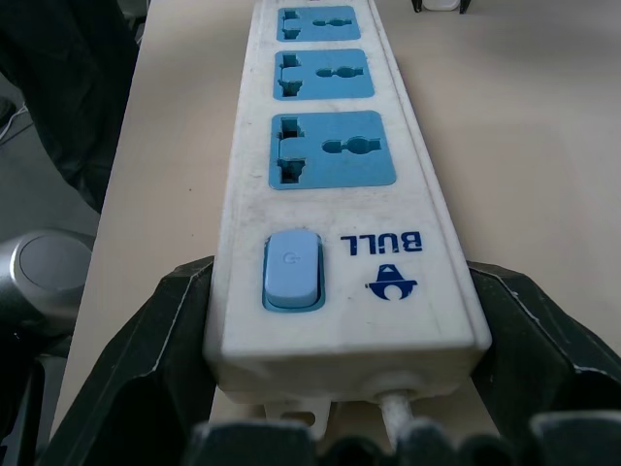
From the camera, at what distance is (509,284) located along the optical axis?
72mm

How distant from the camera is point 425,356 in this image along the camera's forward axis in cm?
7.0

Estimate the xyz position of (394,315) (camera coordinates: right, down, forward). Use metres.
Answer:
(0.017, 0.015, 0.072)

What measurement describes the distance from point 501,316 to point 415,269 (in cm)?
1.8

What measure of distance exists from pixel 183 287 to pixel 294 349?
0.079 ft

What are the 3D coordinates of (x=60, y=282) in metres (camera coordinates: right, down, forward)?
(-0.193, 0.040, 0.299)

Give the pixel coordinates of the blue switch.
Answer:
(292, 269)

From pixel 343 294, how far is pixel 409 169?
40 millimetres

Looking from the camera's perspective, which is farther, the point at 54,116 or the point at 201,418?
the point at 54,116

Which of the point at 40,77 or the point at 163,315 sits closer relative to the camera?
the point at 163,315

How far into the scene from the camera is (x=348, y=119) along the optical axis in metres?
0.109

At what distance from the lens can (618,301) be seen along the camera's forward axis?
0.112 m

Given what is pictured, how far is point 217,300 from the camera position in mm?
76

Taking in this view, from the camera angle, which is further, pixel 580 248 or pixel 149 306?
pixel 580 248

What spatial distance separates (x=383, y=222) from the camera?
8.5cm

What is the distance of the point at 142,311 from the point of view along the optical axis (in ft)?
0.222

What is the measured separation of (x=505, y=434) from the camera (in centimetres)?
7.0

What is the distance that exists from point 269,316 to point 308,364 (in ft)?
0.037
